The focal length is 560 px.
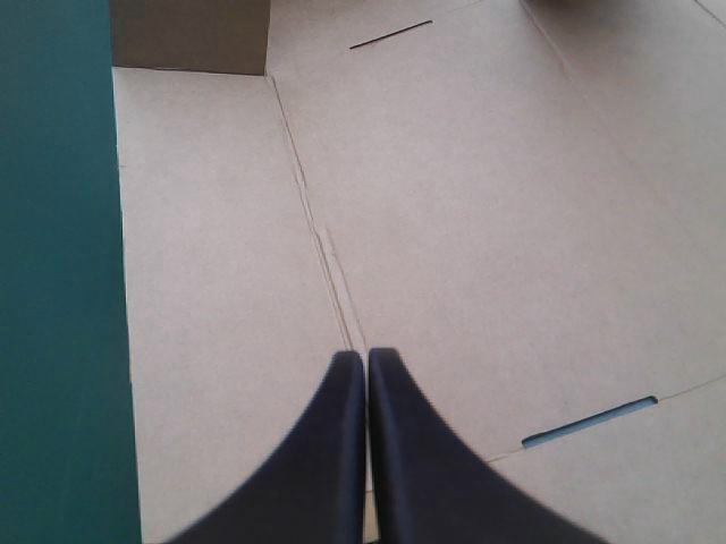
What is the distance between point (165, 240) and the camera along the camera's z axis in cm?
34.5

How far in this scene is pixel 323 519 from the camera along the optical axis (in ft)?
0.204

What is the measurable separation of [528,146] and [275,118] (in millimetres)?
169

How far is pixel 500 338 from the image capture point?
27.2 centimetres

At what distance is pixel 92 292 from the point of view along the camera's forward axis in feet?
1.099

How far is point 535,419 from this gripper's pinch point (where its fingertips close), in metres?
0.157

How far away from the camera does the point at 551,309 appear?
0.904 feet

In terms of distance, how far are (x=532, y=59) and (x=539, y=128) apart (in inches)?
2.43

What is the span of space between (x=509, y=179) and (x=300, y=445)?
0.879 feet

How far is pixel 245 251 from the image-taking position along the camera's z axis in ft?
1.080

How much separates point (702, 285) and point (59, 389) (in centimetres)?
33.0

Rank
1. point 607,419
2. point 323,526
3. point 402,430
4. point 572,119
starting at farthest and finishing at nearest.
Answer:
point 572,119 → point 607,419 → point 402,430 → point 323,526

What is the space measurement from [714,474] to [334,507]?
225 mm

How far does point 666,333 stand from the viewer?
259 millimetres

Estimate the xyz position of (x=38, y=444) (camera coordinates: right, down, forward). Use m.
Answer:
(-0.163, 0.102, 0.289)

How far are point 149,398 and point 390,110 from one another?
0.743ft

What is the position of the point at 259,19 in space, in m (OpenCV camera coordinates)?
(-0.066, -0.150, 0.376)

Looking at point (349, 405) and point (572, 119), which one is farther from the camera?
point (572, 119)

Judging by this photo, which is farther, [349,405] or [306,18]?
[306,18]

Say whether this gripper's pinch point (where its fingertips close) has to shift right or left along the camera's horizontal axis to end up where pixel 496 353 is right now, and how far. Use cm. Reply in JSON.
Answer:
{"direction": "right", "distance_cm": 6.4}

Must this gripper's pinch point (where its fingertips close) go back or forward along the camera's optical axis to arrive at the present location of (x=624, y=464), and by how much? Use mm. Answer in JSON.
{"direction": "forward", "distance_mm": 114}

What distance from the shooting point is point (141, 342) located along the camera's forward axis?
308mm

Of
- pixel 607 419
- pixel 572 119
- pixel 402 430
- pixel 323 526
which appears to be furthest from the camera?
pixel 572 119

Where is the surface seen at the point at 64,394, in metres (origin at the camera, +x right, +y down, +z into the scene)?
(-0.156, 0.080, 0.301)

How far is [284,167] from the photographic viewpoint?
1.182 feet

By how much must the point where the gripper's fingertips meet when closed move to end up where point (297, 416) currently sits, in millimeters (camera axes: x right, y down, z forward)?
(-31, 51, 149)
